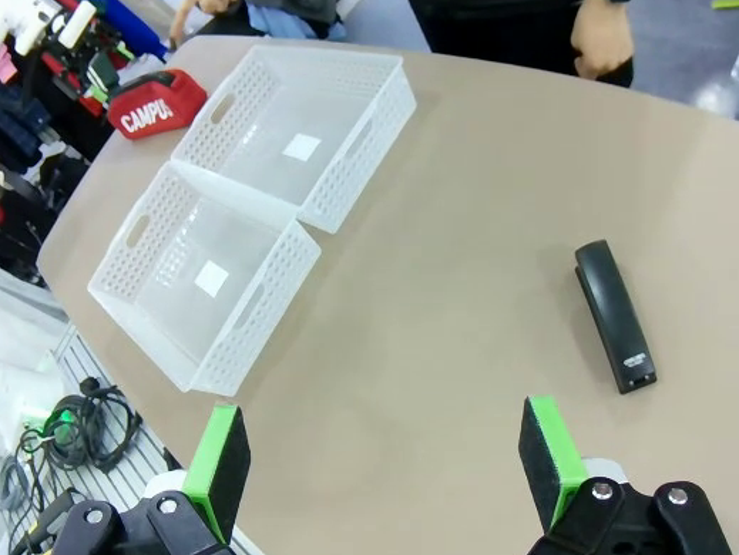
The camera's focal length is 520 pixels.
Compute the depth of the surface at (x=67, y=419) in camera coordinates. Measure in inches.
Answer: about 33.4 inches
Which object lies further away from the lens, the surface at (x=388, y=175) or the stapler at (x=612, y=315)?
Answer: the surface at (x=388, y=175)
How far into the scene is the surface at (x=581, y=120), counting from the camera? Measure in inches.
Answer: about 19.3 inches
